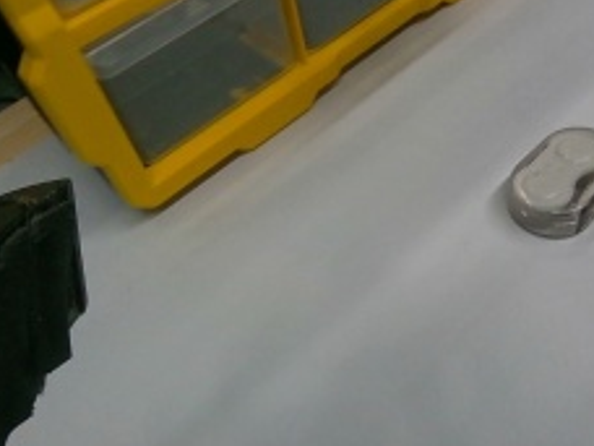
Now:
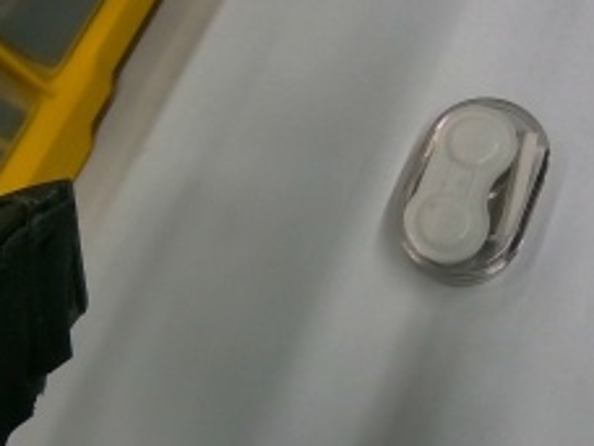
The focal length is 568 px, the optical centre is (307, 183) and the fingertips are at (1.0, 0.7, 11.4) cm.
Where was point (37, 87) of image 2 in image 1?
[300, 54]
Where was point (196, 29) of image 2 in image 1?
[404, 62]
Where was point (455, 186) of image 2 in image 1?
[555, 170]
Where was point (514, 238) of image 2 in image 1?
[583, 210]
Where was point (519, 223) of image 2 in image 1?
[589, 200]
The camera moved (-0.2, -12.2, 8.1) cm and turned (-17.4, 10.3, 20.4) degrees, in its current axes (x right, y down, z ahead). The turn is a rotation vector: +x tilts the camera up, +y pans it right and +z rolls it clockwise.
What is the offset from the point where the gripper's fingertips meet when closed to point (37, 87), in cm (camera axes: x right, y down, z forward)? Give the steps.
In image 1: (300, 54)
Lens distortion: small
Corrected for the turn = (300, 54) rotated by (17.4, -10.3, -20.4) degrees = (105, -118)
Shift in y = -118 − 87 = -205 px
Pixels from centre = -118 − 183 = -301 px
Depth = (focal length × move down − pixels from centre × move ahead) / shift = (568 × (-12.2) − (-301) × 8.1) / (-205) = (-6929.6 − (-2438.1)) / (-205) = -4491.5 / (-205) = 21.9 cm
Right of the camera = (x − centre x) × depth / focal length = (37 − 307) × 21.9 / 568 = -10.4 cm
Down from the camera = (y − centre y) × depth / focal length = (87 − 183) × 21.9 / 568 = -3.7 cm
From the fingertips = (right, down, depth) − fingertips = (-10.4, -3.7, 21.9) − (1.0, 0.7, 11.4) = (-11.4, -4.4, 10.5) cm
Would the fingertips close on that exact spot? no
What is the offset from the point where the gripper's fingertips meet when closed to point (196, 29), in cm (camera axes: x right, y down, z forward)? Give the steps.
In image 1: (404, 62)
Lens distortion: small
Corrected for the turn = (404, 62) rotated by (17.4, -10.3, -20.4) degrees = (221, -144)
Shift in y = -144 − 29 = -173 px
Pixels from centre = -144 − 183 = -327 px
Depth = (focal length × move down − pixels from centre × move ahead) / shift = (568 × (-12.2) − (-327) × 8.1) / (-173) = (-6929.6 − (-2648.7)) / (-173) = -4280.9 / (-173) = 24.7 cm
Right of the camera = (x − centre x) × depth / focal length = (196 − 307) × 24.7 / 568 = -4.8 cm
Down from the camera = (y − centre y) × depth / focal length = (29 − 183) × 24.7 / 568 = -6.7 cm
From the fingertips = (right, down, depth) − fingertips = (-4.8, -6.7, 24.7) − (1.0, 0.7, 11.4) = (-5.8, -7.4, 13.3) cm
Would the fingertips close on that exact spot? no
